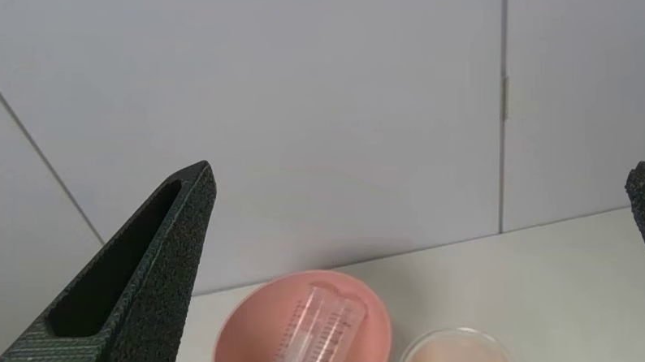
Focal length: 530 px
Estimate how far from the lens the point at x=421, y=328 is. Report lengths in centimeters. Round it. 50 cm
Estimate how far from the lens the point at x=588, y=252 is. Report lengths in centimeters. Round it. 52 cm
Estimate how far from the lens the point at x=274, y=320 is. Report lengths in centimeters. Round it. 49 cm
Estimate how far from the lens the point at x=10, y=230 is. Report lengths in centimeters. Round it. 51 cm
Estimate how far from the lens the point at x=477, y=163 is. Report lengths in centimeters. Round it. 50 cm
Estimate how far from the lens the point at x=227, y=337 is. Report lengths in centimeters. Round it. 46 cm
